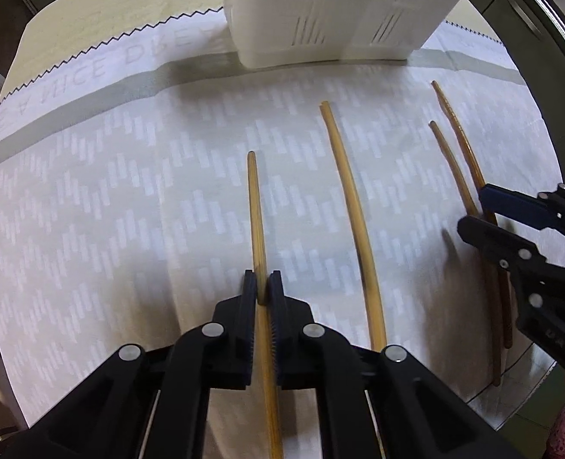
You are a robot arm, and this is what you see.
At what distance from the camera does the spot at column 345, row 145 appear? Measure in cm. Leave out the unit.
14.3
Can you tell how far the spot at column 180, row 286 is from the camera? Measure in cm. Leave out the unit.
12.5
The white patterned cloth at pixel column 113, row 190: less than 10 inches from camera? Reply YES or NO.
YES
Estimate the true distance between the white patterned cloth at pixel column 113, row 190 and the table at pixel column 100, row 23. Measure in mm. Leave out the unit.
166
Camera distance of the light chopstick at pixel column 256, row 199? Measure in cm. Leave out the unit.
13.4
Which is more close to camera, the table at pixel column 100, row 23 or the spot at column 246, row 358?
spot at column 246, row 358
